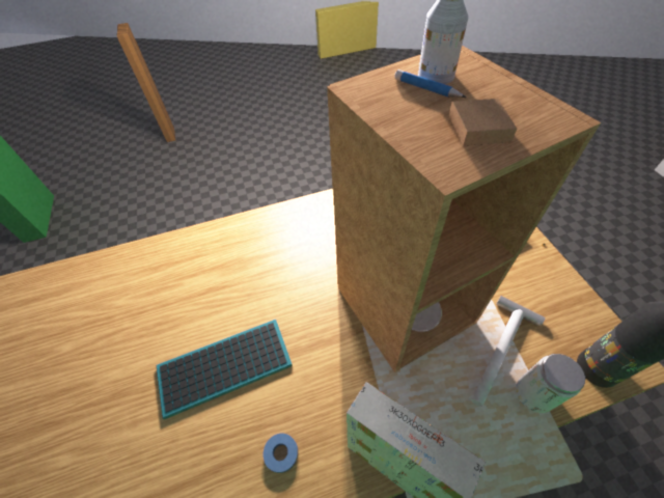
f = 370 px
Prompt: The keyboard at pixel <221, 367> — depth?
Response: ~859 millimetres

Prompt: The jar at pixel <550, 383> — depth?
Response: ~689 millimetres

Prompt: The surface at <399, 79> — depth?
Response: ~538 millimetres

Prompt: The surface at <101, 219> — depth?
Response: ~2174 millimetres

